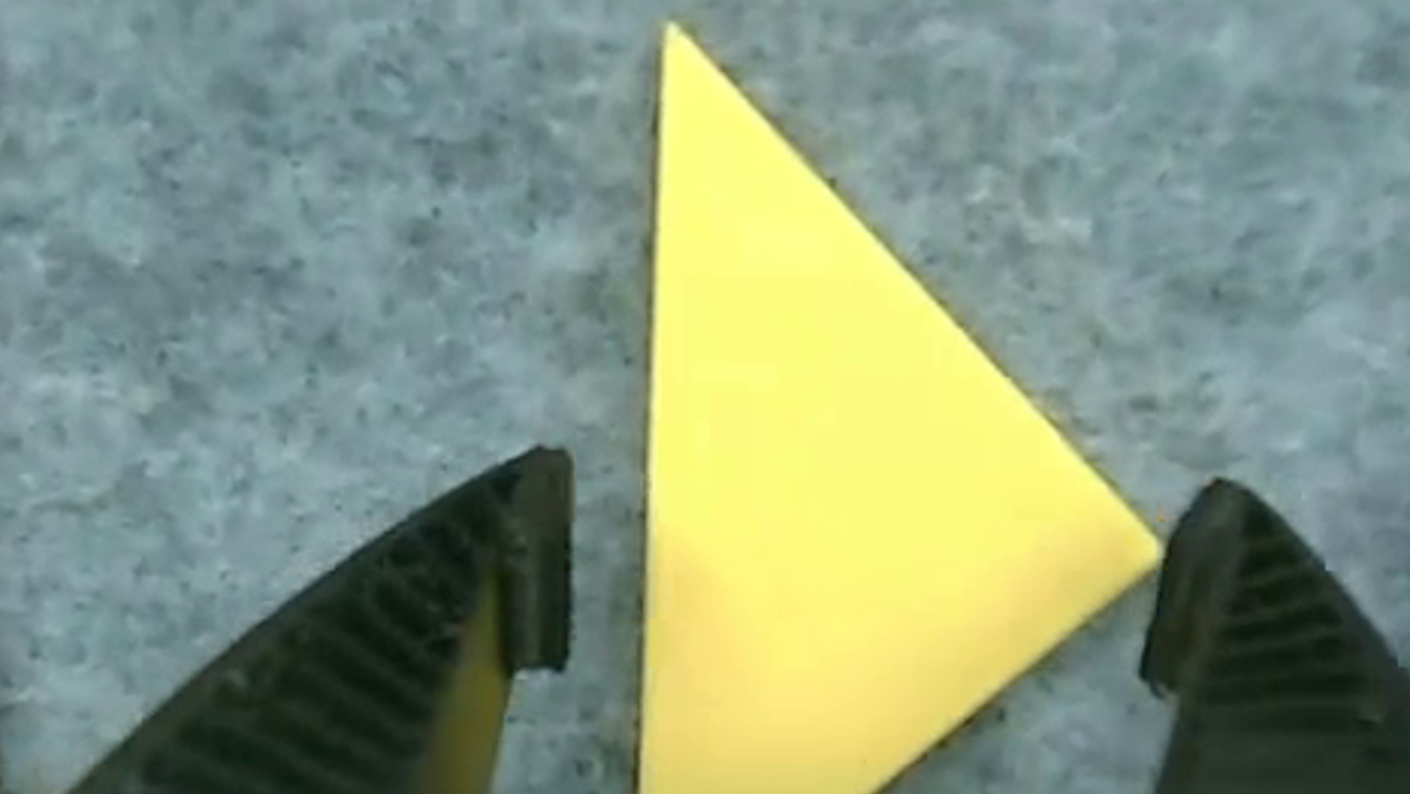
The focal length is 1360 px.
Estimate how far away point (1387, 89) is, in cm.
12.5
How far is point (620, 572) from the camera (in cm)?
13.8
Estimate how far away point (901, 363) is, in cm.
12.4
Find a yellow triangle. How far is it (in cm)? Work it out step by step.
Position in the image: (877, 535)
Endpoints: (651, 491), (1122, 505)
Size in the image = sqrt((1122 - 651)^2 + (505 - 491)^2) = 471 px
Physical size: about 4.4 cm
Depth = focal length * physical size / size in the image = 1360 * 4.4 / 471 = 12.7 cm
